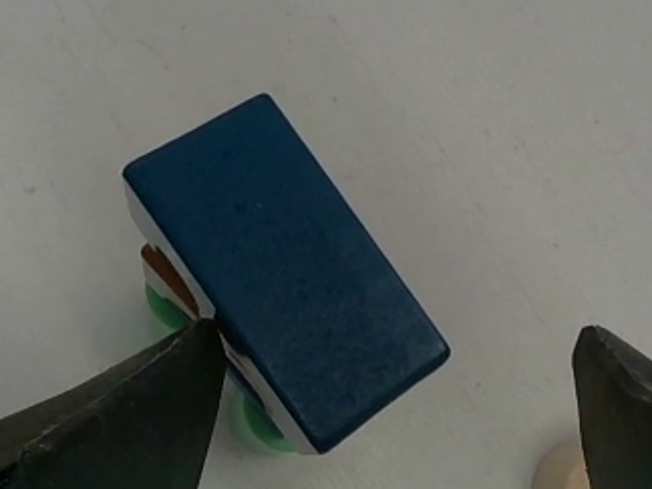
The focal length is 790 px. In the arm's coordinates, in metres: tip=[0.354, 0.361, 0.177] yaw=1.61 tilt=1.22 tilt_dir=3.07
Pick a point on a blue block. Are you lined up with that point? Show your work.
Blue block: at (284, 270)
Going straight down, the gripper lands at: (395, 344)
Error right in the picture ≈ -0.023 m
Error up in the picture ≈ 0.009 m
Picture right, in the arm's axes = (cos(yaw), sin(yaw)) = (cos(1.61), sin(1.61)) = (-0.039, 0.999)
Picture up, in the arm's axes = (-sin(yaw), cos(yaw)) = (-0.999, -0.039)
Move = error right * picture right + error up * picture up = -0.023 * (-0.039, 0.999) + 0.009 * (-0.999, -0.039) = (-0.008, -0.023) m
Target = tip + move = (0.354, 0.361) + (-0.008, -0.023) = (0.346, 0.338) m
Length of the move = sqrt((-0.008)^2 + (-0.023)^2) = 0.024 m
Lined up (within 0.02 m)? 0.024 >= 0.02, so no
